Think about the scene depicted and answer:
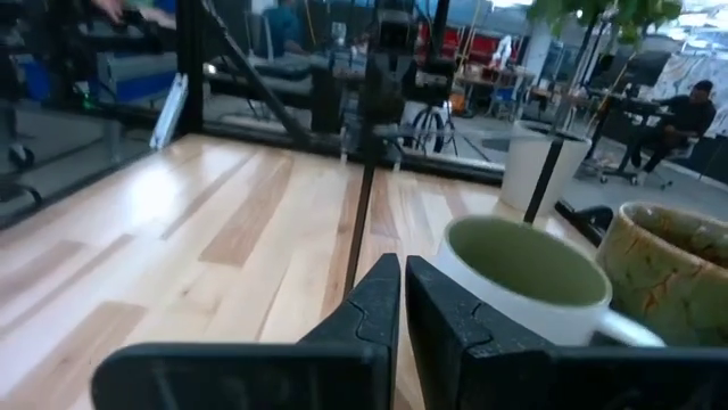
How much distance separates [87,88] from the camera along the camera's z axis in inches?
28.90

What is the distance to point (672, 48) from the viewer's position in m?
4.45

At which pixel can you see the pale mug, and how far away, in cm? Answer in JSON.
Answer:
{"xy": [523, 273], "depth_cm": 24.7}

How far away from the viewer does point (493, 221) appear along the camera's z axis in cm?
24.9

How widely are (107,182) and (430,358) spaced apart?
1.790 feet

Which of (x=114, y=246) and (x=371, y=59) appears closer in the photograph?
(x=114, y=246)

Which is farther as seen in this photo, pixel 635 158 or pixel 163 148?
pixel 635 158

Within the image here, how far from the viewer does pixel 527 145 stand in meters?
0.62

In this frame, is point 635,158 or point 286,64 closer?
point 286,64

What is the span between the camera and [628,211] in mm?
251

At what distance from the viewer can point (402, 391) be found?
248 millimetres

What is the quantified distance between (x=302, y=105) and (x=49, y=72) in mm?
574

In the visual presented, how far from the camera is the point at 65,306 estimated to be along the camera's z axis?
28.1 cm

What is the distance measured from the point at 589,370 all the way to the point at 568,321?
0.16 metres

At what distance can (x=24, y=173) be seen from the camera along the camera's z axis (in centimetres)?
45.3

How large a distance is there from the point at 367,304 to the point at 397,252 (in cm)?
38.7

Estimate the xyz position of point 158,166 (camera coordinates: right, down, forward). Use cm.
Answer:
(-32.0, -6.2, 55.7)

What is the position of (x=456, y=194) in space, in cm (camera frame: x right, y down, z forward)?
(16.2, -2.5, 68.2)
